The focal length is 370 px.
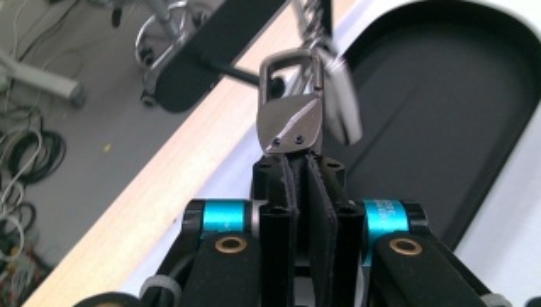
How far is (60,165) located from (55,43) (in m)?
0.636

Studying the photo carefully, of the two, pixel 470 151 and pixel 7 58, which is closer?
pixel 470 151

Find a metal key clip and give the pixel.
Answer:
(292, 119)

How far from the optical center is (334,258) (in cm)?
8.0

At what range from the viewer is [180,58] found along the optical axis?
0.144 metres

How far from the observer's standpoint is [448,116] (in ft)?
1.035

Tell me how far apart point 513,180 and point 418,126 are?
0.081 meters

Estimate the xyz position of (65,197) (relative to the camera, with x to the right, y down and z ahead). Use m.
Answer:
(-0.668, 0.143, 1.168)

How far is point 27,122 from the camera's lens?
4.477ft

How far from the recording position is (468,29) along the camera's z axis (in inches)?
13.69

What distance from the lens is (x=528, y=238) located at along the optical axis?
259mm

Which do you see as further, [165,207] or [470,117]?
[165,207]

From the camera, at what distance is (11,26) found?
5.582 feet

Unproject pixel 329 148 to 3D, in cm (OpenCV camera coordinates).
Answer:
(5.2, -0.4, 32.4)

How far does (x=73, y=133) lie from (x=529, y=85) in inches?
52.60

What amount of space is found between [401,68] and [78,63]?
1.443 metres

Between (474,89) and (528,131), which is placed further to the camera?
(474,89)

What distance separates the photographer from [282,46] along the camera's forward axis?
16.68 inches
